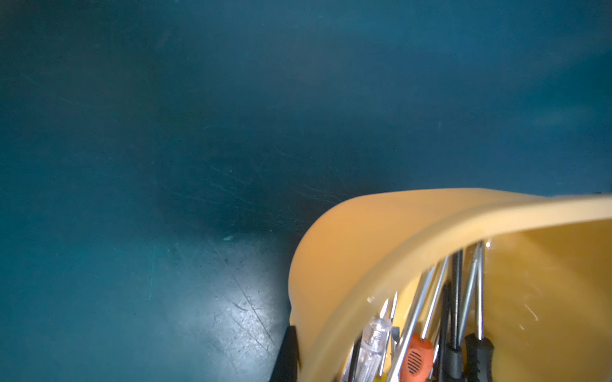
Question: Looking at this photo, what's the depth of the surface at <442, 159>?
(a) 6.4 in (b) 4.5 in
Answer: a

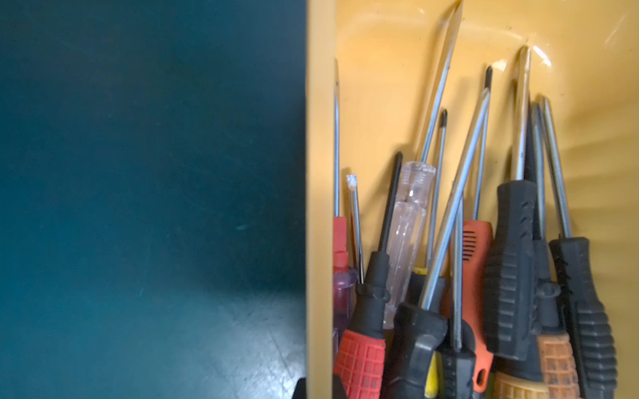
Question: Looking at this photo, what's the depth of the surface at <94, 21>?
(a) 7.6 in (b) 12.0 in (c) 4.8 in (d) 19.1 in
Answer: c

